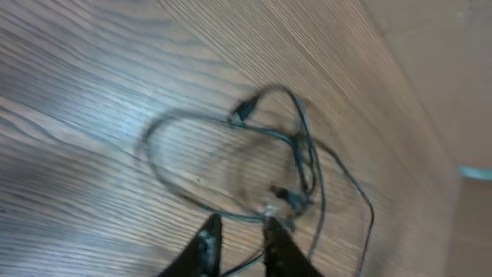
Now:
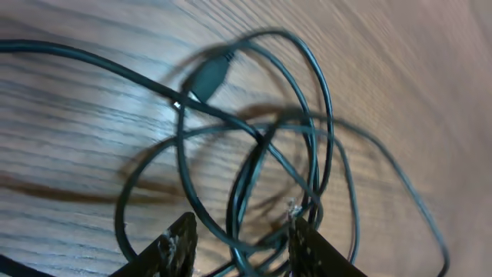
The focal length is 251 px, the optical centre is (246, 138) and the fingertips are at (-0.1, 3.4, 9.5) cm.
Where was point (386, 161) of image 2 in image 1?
[332, 156]
